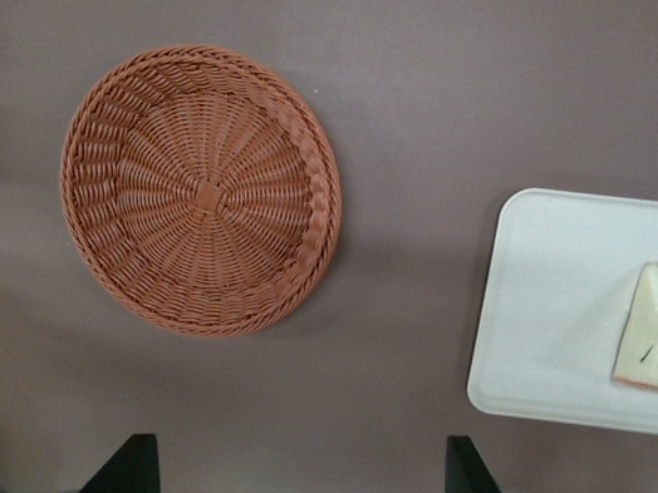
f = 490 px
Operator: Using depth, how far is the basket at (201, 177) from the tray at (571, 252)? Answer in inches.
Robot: 16
